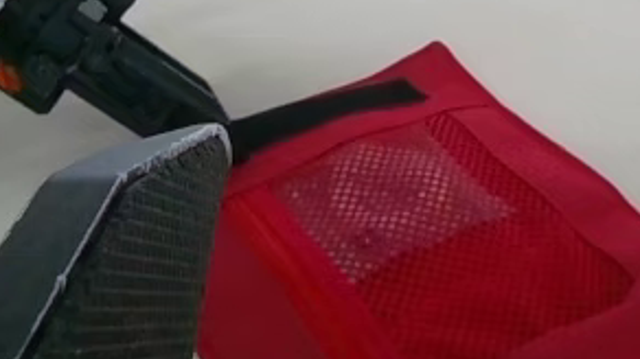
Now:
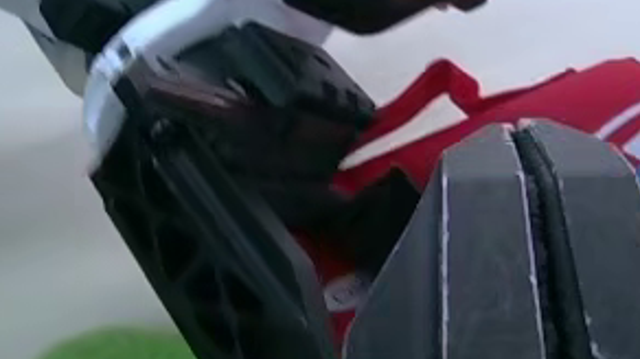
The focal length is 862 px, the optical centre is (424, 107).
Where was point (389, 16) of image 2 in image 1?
moved
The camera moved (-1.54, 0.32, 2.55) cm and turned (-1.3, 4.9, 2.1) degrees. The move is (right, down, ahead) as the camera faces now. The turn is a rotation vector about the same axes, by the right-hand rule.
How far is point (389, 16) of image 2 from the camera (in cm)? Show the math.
Same point in image 1: it moved, so can't triangulate
Estimated depth ≈ 23.7 cm
